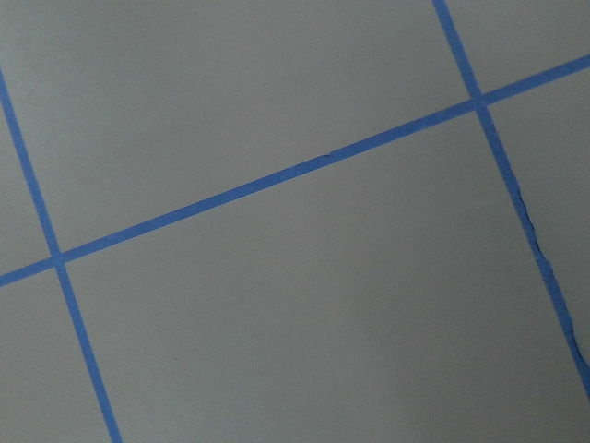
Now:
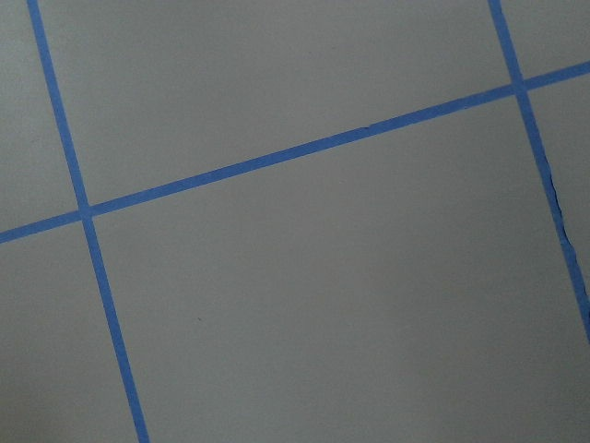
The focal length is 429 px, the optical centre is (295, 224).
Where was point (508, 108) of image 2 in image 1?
[469, 124]
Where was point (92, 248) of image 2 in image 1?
[66, 295]
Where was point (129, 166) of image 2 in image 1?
[96, 211]
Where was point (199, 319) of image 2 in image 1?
[176, 359]
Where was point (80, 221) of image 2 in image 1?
[53, 268]
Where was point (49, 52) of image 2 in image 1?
[12, 104]
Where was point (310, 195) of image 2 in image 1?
[276, 226]
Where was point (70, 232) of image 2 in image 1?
[44, 279]
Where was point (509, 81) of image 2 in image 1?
[468, 97]
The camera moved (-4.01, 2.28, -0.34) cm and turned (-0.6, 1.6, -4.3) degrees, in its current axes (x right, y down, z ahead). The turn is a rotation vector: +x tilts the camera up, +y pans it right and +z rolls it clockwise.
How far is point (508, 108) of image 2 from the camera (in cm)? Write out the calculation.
Same point in image 1: (469, 124)
Lens distortion: small
Corrected for the turn = (469, 124) rotated by (0.6, -1.6, 4.3) degrees = (463, 133)
Disparity in x = 463 − 508 = -45 px
Pixels from centre = 463 − 295 = 168 px
Depth = (focal length × move right − pixels from centre × move ahead) / disparity = (429 × (-4.01) − 168 × (-0.34)) / (-45) = (-1720.29 − (-57.12)) / (-45) = -1663.17 / (-45) = 37.0 cm
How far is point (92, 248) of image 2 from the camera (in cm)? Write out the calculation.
Same point in image 1: (66, 295)
Lens distortion: small
Corrected for the turn = (66, 295) rotated by (0.6, -1.6, 4.3) degrees = (46, 273)
Disparity in x = 46 − 92 = -46 px
Pixels from centre = 46 − 295 = -249 px
Depth = (focal length × move right − pixels from centre × move ahead) / disparity = (429 × (-4.01) − (-249) × (-0.34)) / (-46) = (-1720.29 − 84.66) / (-46) = -1804.95 / (-46) = 39.2 cm
